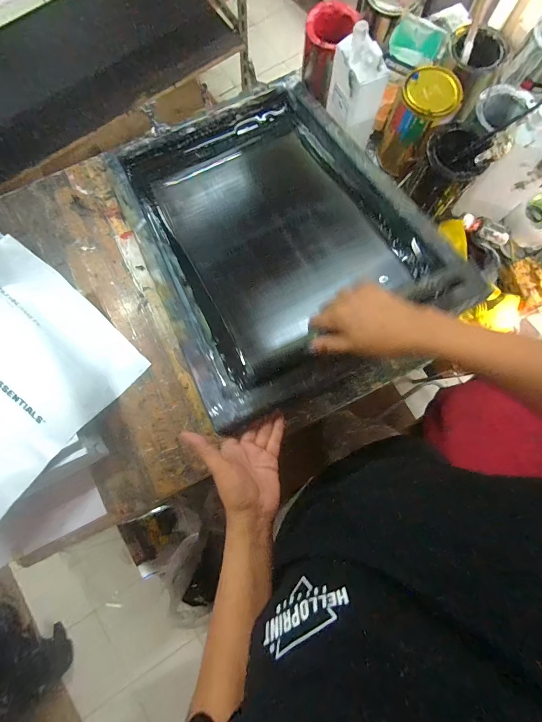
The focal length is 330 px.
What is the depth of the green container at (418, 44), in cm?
62.5
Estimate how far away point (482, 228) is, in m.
0.638
